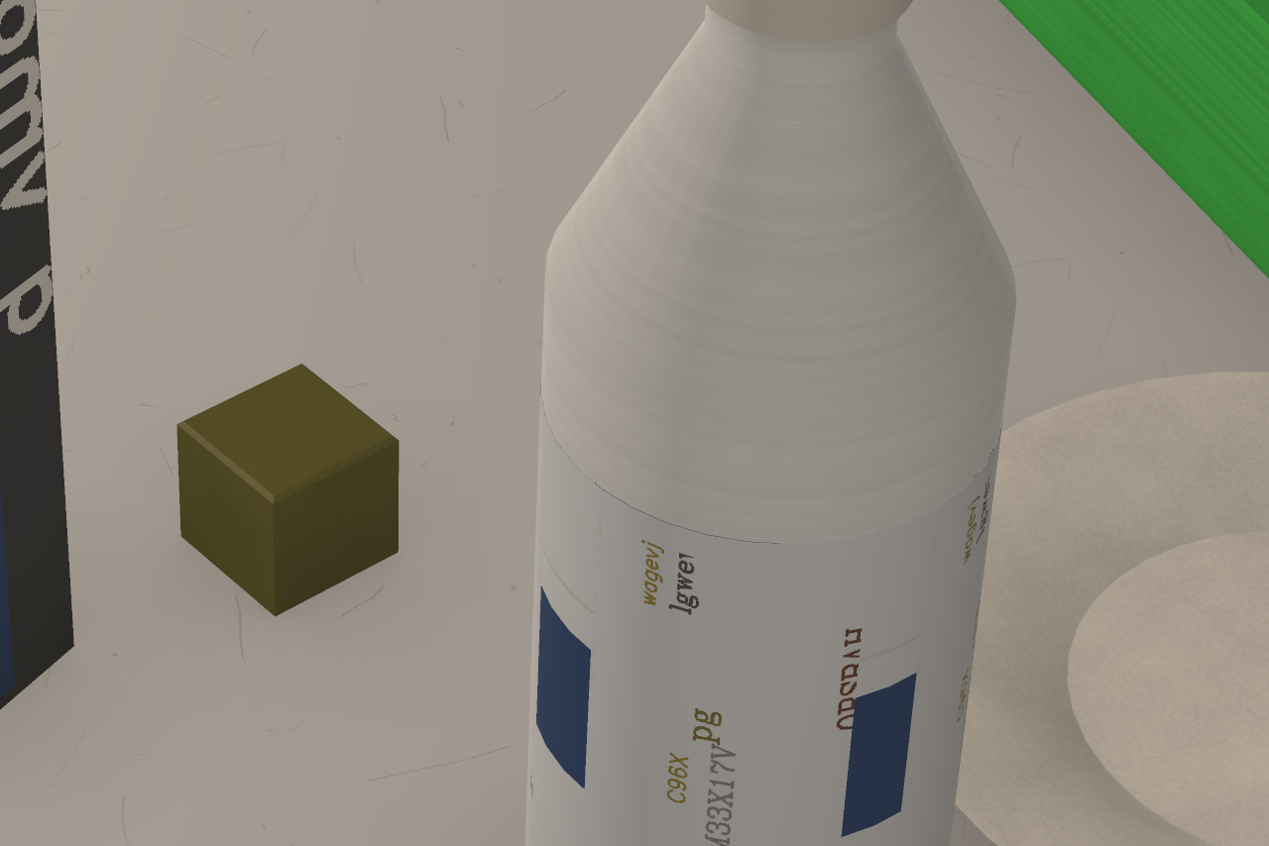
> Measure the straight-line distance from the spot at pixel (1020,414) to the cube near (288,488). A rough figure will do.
15 centimetres
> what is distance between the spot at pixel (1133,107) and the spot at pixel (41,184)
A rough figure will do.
28 centimetres
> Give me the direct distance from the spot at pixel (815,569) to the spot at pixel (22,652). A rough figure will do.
19 centimetres
